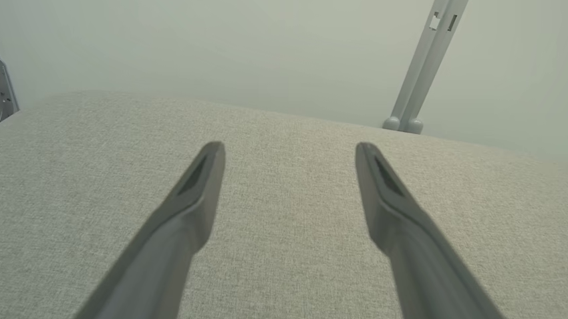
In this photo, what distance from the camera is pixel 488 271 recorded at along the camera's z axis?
0.29m

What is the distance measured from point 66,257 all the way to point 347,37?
541 millimetres

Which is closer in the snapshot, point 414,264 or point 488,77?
point 414,264

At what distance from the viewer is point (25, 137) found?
1.118 feet

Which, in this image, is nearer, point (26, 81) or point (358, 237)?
point (358, 237)

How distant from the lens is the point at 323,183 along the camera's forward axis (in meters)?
0.35

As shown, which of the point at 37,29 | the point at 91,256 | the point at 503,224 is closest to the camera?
the point at 91,256

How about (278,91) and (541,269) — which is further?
(278,91)

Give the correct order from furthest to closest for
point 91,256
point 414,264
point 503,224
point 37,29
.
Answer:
point 37,29 > point 503,224 > point 91,256 > point 414,264

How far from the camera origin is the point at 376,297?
10.15 inches

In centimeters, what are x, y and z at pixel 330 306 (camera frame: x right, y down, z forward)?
(3.4, 10.7, 24.6)

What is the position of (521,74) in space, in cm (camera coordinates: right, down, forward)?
(48.7, -17.4, 65.1)

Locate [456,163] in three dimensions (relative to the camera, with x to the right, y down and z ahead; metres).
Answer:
(0.224, 0.004, 0.427)

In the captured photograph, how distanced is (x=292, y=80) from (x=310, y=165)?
33.1cm

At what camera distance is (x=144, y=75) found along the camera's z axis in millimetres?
661

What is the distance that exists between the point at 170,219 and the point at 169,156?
282 mm

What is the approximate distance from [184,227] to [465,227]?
32.6 cm

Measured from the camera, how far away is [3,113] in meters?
0.73

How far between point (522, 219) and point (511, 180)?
3.16 inches

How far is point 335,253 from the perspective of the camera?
282mm

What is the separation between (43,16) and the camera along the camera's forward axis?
58.9 cm

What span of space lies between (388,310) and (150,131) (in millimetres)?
303

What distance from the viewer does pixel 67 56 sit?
2.106ft
